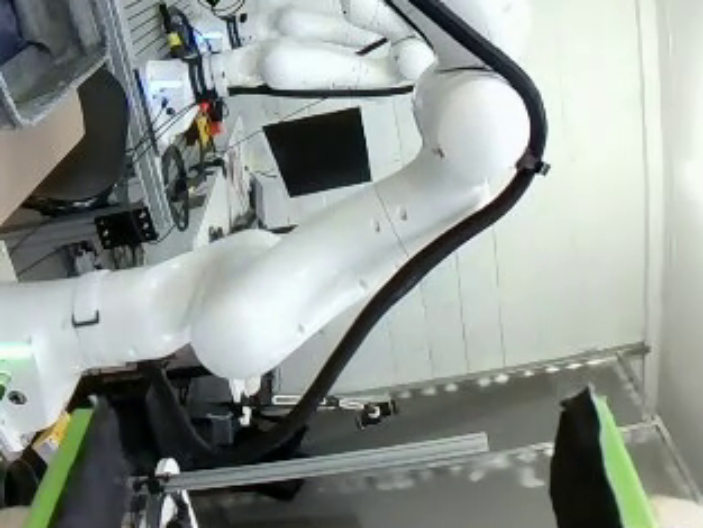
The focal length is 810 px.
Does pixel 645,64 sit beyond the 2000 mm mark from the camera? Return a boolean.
True

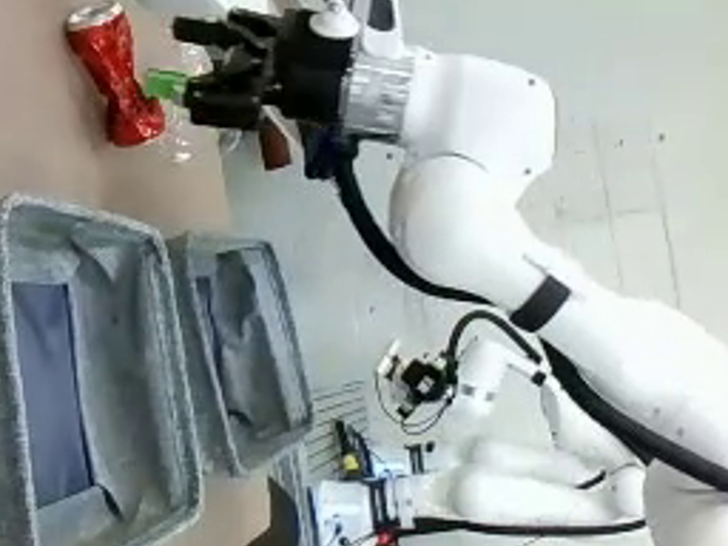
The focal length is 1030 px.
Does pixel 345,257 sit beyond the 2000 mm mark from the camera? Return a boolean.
True

